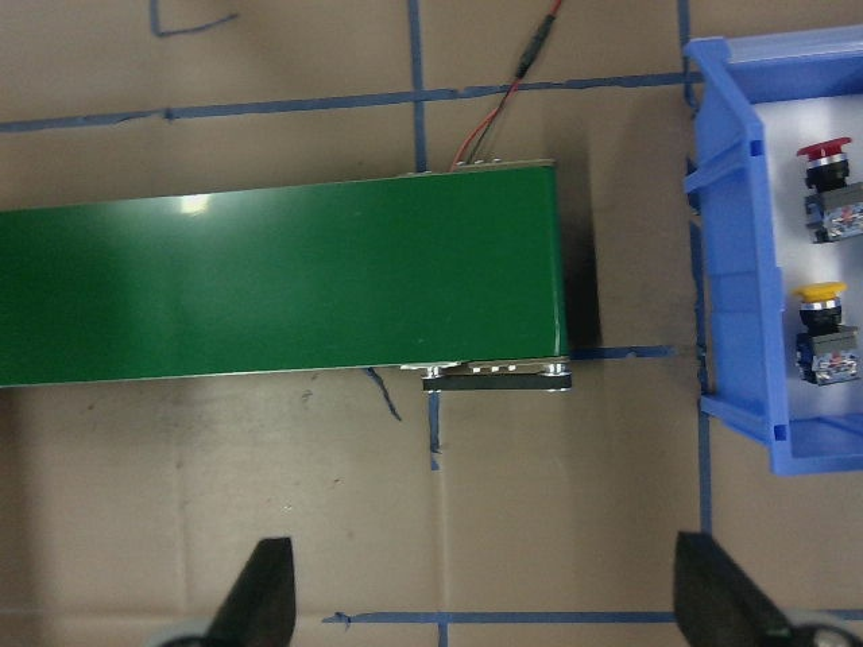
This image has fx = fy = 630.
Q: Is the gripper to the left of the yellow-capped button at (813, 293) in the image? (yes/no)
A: yes
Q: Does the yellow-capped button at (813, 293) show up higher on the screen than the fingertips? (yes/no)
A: yes
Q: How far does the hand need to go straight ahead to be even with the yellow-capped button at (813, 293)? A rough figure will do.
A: 0.33 metres
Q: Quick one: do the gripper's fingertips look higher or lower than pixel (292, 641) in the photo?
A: higher
